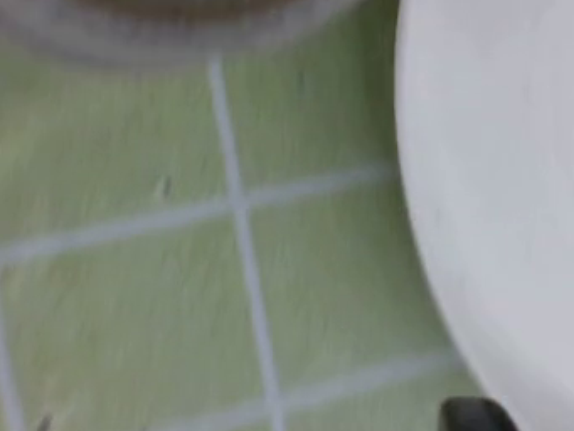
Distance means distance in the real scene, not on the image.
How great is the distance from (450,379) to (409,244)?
0.100 ft

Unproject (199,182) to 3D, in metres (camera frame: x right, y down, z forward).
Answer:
(-0.017, -0.007, 0.202)

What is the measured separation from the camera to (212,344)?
0.670 ft

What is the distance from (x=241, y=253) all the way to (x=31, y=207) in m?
0.042

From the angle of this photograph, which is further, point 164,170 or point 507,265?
point 507,265

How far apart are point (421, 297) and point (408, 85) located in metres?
0.045

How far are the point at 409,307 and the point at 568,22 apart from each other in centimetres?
7.1

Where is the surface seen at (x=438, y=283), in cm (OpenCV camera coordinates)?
(3.2, 1.4, 21.5)

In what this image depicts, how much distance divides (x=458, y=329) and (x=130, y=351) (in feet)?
0.228

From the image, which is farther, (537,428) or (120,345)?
(537,428)

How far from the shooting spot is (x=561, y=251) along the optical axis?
0.733 feet

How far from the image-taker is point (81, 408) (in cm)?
19.8

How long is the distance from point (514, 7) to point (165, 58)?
0.091 meters

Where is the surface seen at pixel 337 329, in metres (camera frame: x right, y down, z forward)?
(0.011, 0.024, 0.211)

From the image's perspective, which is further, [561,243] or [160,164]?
[561,243]

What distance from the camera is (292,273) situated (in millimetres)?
208

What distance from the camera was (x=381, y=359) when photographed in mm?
214

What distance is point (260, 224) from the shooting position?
20.6 centimetres

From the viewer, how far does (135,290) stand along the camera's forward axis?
200 mm

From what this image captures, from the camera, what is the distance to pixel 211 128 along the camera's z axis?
0.664ft

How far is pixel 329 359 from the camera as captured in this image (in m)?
0.211
